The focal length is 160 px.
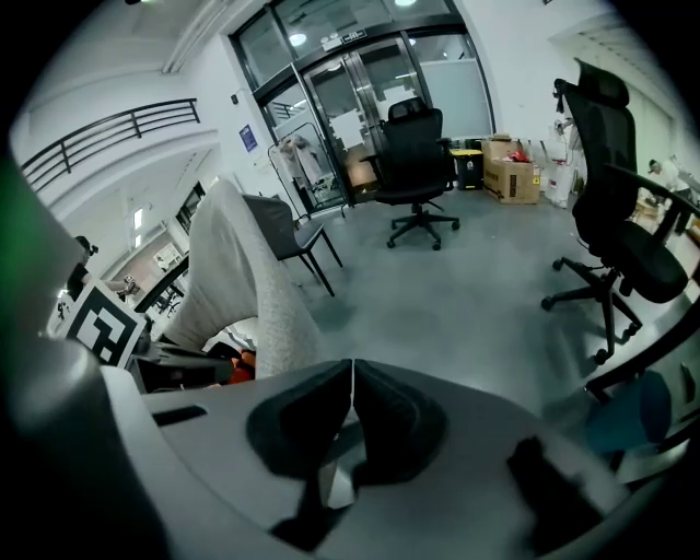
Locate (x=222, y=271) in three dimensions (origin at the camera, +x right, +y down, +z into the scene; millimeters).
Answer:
(-271, -18, 287)

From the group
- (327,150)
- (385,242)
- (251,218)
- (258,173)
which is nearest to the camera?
(251,218)

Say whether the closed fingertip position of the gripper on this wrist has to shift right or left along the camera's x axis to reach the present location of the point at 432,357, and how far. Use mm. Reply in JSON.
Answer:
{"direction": "right", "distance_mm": 344}

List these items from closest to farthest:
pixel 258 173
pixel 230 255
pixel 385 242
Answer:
1. pixel 230 255
2. pixel 385 242
3. pixel 258 173

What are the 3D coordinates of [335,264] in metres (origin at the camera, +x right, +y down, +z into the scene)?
(-0.172, -0.148, 1.466)

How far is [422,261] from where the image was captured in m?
1.11

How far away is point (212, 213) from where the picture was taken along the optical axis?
0.721 feet

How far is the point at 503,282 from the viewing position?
757 millimetres

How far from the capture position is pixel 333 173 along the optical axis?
2483 mm

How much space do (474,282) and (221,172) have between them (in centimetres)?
463.5

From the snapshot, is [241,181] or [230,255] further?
[241,181]

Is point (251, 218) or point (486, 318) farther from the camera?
point (486, 318)

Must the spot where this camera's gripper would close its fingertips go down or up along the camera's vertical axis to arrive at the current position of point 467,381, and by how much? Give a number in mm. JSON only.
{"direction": "down", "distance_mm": 340}

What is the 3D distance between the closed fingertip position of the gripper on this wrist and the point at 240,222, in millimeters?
179

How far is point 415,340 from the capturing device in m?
0.72

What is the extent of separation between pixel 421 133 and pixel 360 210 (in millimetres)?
1533

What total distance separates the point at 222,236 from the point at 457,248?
1.32 meters

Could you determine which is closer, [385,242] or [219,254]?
[219,254]

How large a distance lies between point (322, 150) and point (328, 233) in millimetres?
1472

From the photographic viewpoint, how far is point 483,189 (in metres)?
1.78

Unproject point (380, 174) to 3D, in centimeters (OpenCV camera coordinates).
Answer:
(20.8, -86.4, 119.9)

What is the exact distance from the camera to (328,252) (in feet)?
5.58

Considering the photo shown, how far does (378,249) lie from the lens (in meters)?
1.41

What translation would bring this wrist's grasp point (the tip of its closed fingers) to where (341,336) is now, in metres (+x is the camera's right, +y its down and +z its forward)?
(-0.062, 0.252, 0.769)

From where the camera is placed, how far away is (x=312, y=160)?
2.19m

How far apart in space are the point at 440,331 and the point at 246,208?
828mm

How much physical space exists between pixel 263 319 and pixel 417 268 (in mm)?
1090
